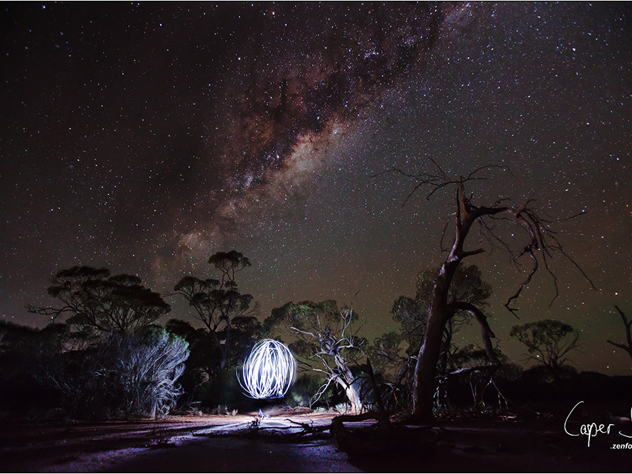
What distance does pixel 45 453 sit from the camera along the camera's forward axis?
4.90m

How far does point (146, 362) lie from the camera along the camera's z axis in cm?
1413

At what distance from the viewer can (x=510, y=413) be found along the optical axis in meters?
6.74

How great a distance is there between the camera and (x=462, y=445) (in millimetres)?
4391

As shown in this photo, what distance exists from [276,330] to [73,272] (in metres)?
11.5

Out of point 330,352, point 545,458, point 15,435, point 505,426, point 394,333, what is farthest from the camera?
point 394,333

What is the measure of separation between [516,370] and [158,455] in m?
20.5

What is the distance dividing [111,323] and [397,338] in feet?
47.3

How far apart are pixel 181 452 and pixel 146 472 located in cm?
94

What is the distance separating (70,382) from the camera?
1318 cm

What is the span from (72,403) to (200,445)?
1001 centimetres

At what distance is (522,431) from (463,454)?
1.84m

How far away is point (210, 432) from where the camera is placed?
6.99 meters

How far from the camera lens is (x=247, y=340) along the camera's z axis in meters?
25.5

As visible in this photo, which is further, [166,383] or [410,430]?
[166,383]

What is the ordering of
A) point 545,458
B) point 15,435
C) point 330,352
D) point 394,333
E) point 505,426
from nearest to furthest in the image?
point 545,458 < point 505,426 < point 15,435 < point 330,352 < point 394,333

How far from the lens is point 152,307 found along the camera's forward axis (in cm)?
2112

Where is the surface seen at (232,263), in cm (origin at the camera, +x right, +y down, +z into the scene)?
(-538, 176, 2519)

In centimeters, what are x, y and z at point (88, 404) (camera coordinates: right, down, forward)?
(-725, 539, 1253)

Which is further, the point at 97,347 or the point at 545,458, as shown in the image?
the point at 97,347

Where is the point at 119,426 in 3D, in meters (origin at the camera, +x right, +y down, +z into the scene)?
(-4.56, 4.45, 9.11)

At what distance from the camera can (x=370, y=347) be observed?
18488 mm

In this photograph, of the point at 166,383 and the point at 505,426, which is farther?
the point at 166,383
